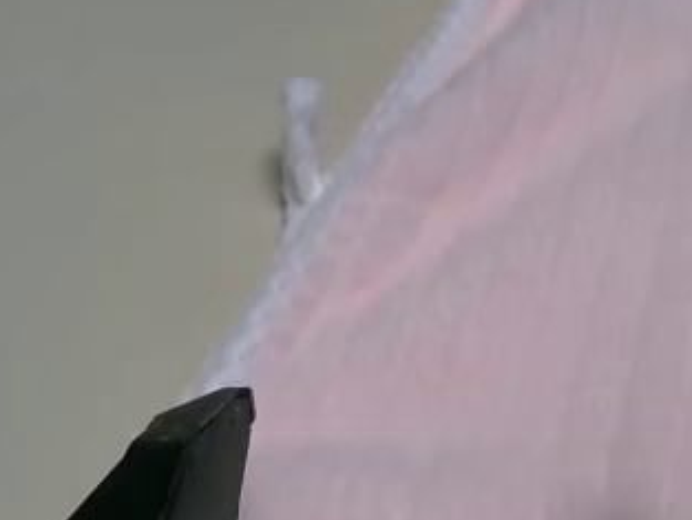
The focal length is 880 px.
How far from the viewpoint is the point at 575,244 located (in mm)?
215

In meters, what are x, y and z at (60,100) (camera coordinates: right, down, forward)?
(-0.088, -0.049, 0.283)

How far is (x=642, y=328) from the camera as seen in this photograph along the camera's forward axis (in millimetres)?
199

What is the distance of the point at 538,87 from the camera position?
0.254m

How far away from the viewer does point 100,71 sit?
11.55 inches

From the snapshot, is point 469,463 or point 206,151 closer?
point 469,463

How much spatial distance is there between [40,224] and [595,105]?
0.517 feet

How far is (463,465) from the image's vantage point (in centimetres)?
17.6

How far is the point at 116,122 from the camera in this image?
27.3cm

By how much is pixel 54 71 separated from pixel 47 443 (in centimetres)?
14.7

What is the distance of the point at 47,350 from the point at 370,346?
76 mm

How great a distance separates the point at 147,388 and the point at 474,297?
0.257 ft

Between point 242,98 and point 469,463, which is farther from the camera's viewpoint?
point 242,98

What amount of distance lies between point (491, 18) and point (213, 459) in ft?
0.725

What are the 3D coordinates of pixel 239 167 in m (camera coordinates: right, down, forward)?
(-0.029, -0.026, 0.254)

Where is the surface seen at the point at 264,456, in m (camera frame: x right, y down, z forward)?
(-0.017, 0.041, 0.180)

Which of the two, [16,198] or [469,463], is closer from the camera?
[469,463]

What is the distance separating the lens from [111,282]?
0.735 feet

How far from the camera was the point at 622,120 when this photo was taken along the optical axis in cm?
24.7

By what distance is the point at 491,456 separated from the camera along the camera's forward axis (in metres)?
0.177

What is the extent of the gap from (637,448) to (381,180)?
0.094 meters
